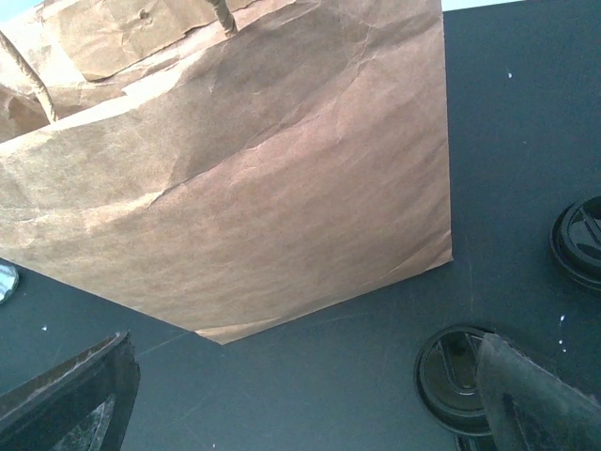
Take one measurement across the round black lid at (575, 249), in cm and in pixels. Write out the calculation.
Physical size ≈ 6.5 cm
Endpoints: (575, 203), (575, 280)
Size in the image = 280 - 203 = 77 px
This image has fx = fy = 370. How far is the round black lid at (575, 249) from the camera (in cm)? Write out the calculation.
Distance = focal length × physical size / size in the image = 370 × 6.5 / 77 = 31.2 cm
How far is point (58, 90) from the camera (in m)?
0.236
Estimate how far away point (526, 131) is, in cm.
40.9
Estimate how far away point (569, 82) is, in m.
0.423
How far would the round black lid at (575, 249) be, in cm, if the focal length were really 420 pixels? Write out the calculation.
Distance = focal length × physical size / size in the image = 420 × 6.5 / 77 = 35.5 cm
